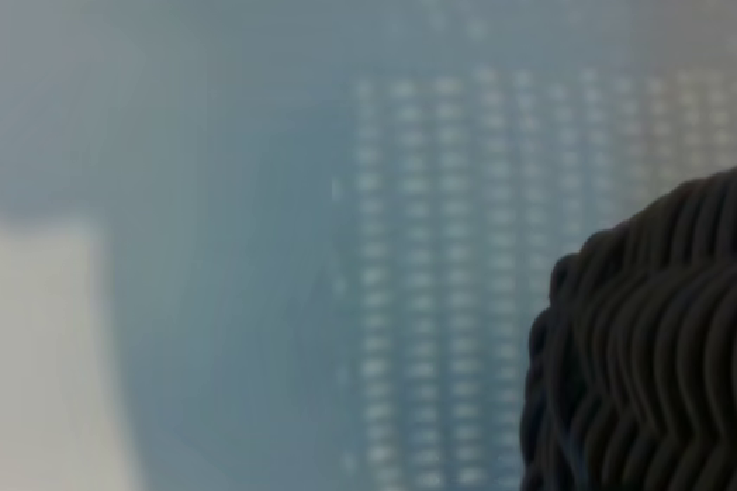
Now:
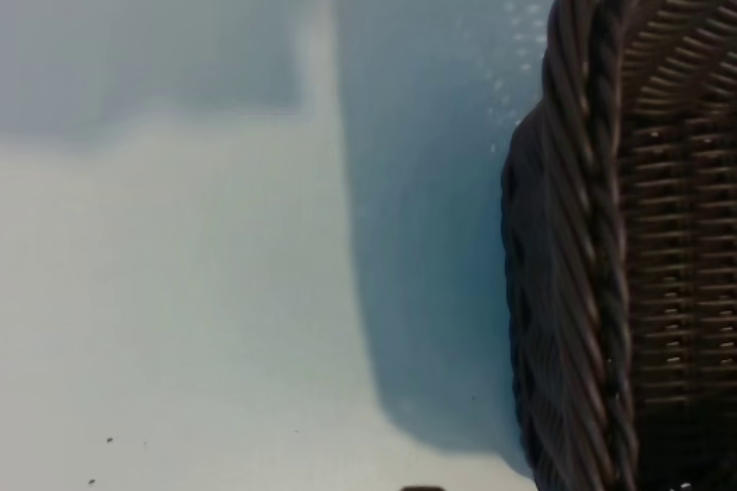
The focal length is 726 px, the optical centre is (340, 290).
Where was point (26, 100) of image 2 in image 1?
out of view
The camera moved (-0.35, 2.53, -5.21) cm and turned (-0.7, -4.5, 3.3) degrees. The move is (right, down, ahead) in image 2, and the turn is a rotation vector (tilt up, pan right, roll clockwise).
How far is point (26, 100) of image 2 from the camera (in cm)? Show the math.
In image 1: out of view, so can't triangulate
Depth: about 29.2 cm
